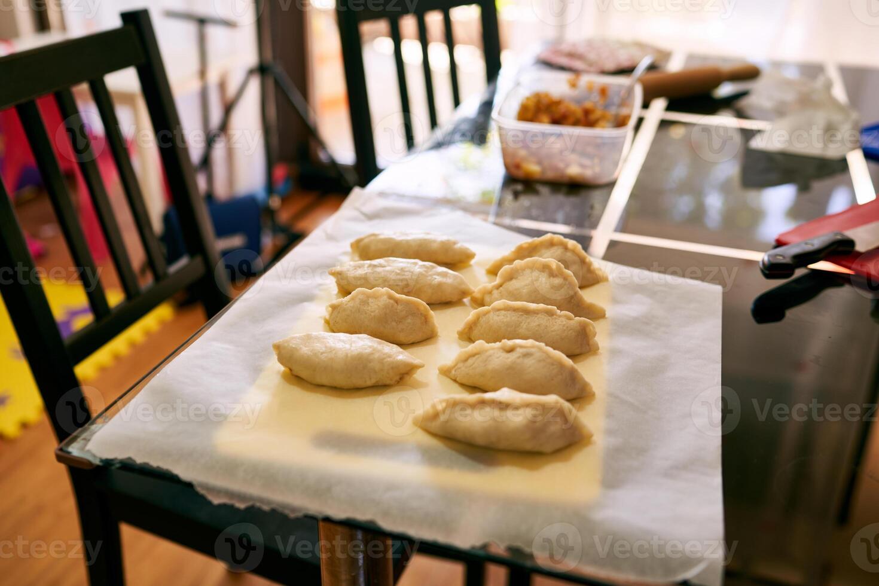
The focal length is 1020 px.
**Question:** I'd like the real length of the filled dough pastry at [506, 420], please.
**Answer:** 12.4 cm.

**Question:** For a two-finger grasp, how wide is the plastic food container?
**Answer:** 14.8 cm.

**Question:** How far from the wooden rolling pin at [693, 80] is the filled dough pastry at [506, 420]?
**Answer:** 81.5 cm.

